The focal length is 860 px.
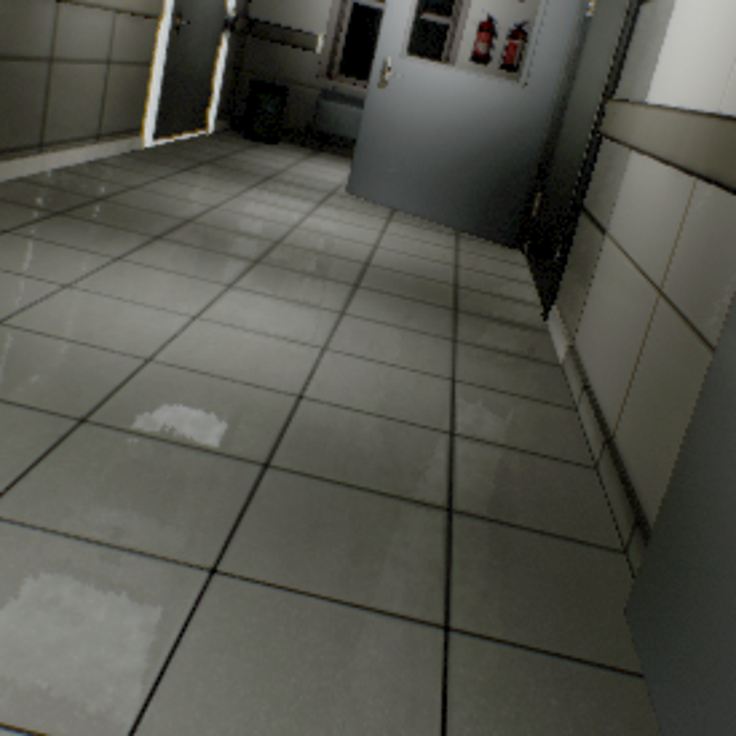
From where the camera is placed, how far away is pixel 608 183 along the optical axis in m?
3.66

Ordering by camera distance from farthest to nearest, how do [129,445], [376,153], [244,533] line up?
[376,153] > [129,445] > [244,533]

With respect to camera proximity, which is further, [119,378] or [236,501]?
[119,378]

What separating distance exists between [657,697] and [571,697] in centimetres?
17

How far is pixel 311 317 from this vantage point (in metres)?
3.58

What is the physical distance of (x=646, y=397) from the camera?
2.46 metres

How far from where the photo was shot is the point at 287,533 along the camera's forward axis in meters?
2.04

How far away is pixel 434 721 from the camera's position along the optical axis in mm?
1581

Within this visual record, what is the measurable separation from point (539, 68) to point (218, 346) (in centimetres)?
357

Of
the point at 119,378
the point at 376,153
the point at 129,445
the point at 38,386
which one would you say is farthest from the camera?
the point at 376,153

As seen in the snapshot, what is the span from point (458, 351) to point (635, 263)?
2.99 ft

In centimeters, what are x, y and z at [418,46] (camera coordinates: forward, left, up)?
(855, -54, 334)

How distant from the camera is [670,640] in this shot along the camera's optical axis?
67.3 inches

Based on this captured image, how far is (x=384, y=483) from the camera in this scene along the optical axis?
2365 millimetres

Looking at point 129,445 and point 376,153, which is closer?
point 129,445

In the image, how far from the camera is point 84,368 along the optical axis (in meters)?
2.64

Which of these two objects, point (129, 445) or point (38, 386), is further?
point (38, 386)

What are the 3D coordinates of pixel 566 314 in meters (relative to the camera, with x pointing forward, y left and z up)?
(3.97, -0.94, 0.27)

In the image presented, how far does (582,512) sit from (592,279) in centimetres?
138

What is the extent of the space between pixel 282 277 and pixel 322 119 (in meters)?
5.08

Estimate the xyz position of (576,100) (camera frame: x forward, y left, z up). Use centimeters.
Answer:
(551, -140, 180)

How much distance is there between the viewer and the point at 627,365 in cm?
272

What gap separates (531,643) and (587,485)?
88cm
